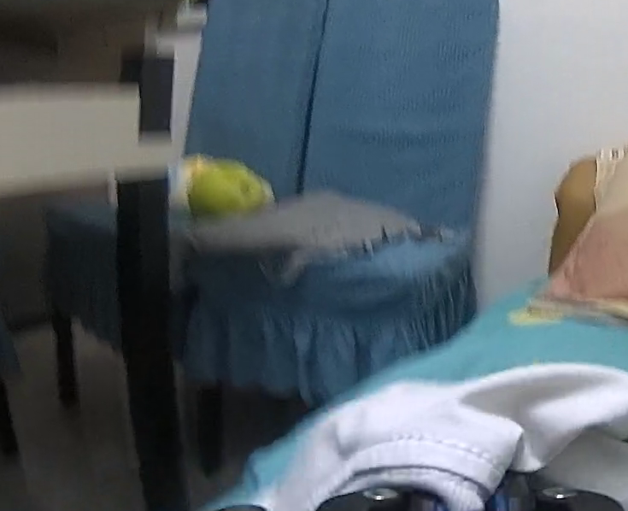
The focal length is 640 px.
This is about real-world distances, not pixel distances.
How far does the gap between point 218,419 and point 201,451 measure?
7.3 cm

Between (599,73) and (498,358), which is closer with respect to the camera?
(498,358)

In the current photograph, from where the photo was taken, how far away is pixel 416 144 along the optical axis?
1229mm

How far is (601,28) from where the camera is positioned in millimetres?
1040

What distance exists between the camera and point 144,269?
73.3 centimetres

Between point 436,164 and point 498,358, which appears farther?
point 436,164

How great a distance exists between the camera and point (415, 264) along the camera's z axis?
937 millimetres

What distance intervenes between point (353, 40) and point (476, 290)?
22.59 inches

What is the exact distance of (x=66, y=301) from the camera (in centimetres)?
123.1

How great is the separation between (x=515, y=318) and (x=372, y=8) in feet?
2.586

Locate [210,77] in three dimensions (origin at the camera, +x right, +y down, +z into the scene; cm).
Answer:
(-25.6, -41.8, 146.4)

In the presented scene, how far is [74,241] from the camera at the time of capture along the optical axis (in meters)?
1.172

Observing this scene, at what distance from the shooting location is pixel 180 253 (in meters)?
1.011

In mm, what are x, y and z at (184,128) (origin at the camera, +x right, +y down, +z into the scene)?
(-350, -332, 1644)

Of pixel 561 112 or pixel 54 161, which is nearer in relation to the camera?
pixel 54 161

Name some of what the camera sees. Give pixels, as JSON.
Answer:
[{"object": "white garment", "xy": [537, 425]}]

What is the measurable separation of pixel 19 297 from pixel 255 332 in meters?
0.693

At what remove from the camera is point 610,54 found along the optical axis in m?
1.038
